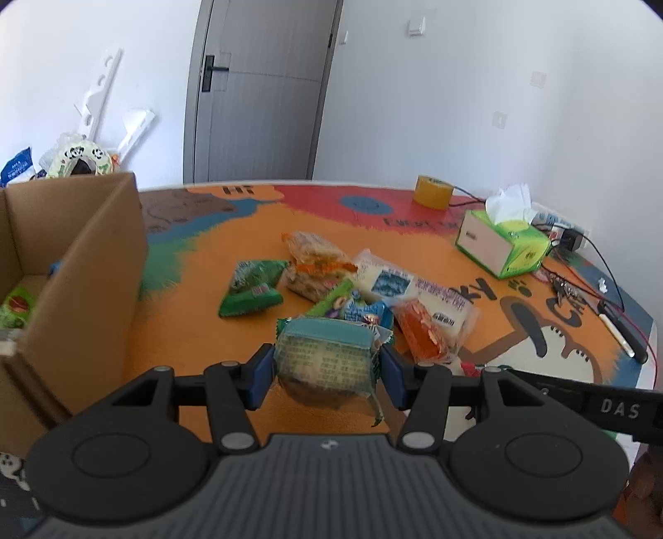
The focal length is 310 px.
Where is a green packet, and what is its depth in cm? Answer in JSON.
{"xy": [253, 288], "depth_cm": 22.9}
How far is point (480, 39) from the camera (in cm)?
72.1
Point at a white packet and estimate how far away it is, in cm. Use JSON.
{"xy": [398, 286], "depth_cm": 25.9}
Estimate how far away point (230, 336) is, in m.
0.215
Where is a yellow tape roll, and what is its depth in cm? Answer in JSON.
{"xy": [433, 191], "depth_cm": 56.9}
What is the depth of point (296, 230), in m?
0.387
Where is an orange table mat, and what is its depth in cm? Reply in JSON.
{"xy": [199, 332], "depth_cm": 21.3}
